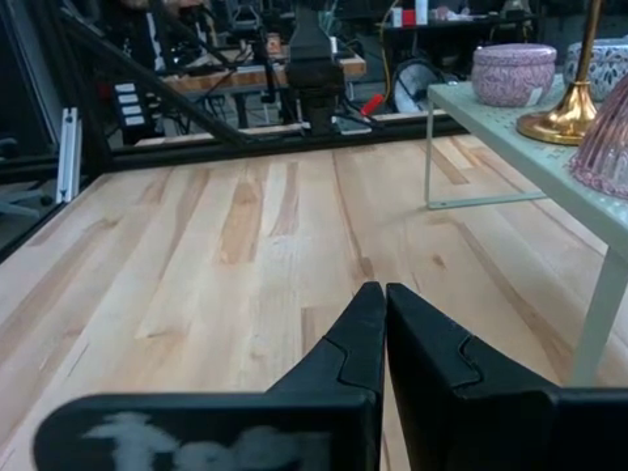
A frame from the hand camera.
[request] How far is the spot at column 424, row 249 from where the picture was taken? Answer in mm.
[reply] 411 millimetres or so.
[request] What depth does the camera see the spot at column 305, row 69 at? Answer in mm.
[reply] Approximately 652 millimetres.
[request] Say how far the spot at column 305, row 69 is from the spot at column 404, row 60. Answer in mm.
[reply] Somewhere around 3121 millimetres.
